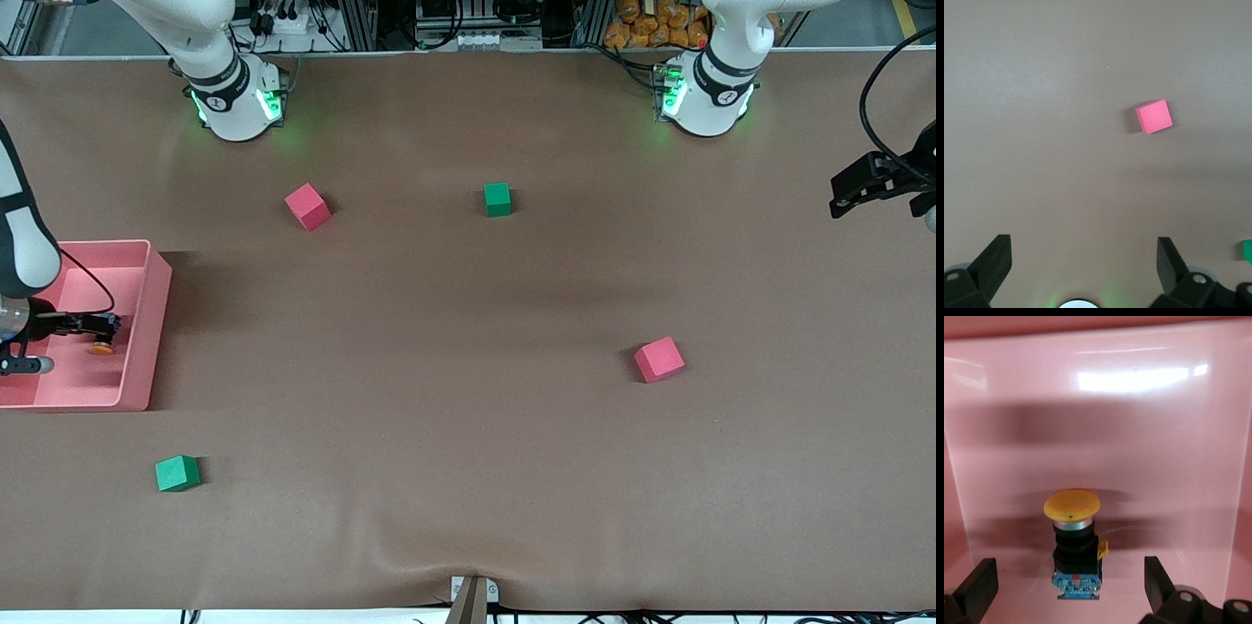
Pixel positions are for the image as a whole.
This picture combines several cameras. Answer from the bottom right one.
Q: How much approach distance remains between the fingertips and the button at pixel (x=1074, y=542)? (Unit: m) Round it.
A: 0.01 meters along the approach axis.
